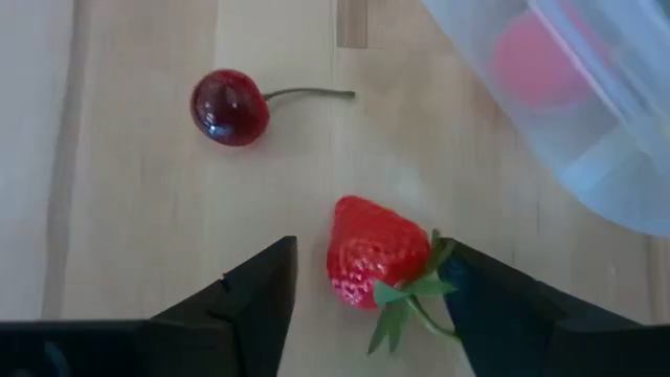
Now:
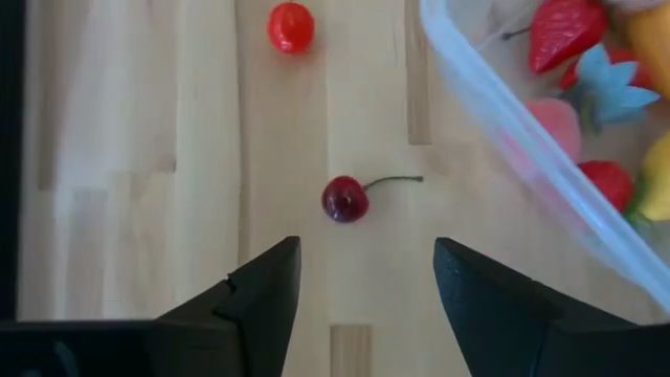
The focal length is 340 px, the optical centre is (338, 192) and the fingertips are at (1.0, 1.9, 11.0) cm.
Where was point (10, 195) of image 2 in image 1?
out of view
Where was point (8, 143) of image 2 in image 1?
out of view
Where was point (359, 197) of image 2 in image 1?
[255, 107]
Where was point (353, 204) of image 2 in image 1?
[243, 114]
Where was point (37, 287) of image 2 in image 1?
out of view
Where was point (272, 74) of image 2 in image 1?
out of view
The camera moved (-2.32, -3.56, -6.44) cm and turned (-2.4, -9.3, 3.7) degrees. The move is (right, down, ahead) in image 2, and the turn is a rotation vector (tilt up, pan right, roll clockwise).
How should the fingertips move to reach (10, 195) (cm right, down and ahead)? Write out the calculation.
In image 1: out of view, so can't triangulate
Depth by eye ≈ 20.5 cm
Right of the camera ≈ -20.0 cm
Down from the camera ≈ 0.2 cm
From the fingertips = (right, down, depth) − fingertips = (-20.0, 0.2, 20.5) − (1.0, 1.9, 11.0) = (-21.0, -1.7, 9.5) cm
Is that point where the fingertips would close? no
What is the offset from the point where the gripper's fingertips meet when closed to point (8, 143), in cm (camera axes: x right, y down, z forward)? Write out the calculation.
In image 1: out of view, so can't triangulate
Depth by eye ≈ 20.8 cm
Right of the camera ≈ -20.4 cm
Down from the camera ≈ -3.0 cm
From the fingertips = (right, down, depth) − fingertips = (-20.4, -3.0, 20.8) − (1.0, 1.9, 11.0) = (-21.4, -4.9, 9.8) cm
Is that point where the fingertips would close? no
